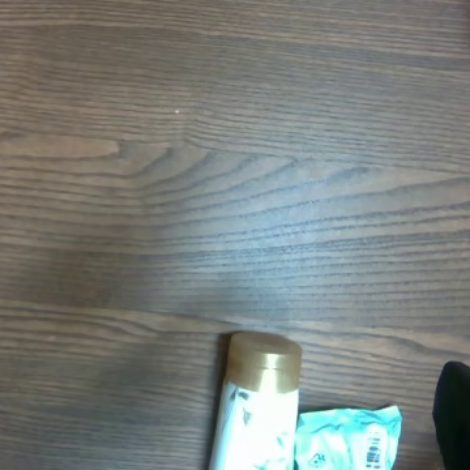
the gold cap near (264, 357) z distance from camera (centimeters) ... 26.0
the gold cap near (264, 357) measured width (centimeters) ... 4.4
